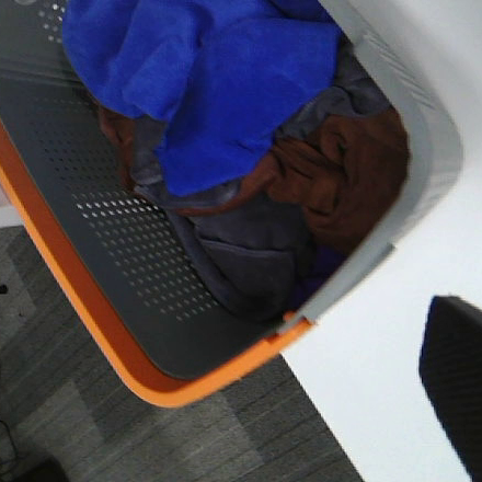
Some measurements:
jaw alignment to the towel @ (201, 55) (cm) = left 0.2, up 2.2
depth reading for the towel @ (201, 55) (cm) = 44.6
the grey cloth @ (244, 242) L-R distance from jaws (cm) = right 3.4
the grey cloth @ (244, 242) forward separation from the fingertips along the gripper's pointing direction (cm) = 30.3
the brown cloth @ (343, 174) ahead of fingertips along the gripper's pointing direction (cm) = 30.1
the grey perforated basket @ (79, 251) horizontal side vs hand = left
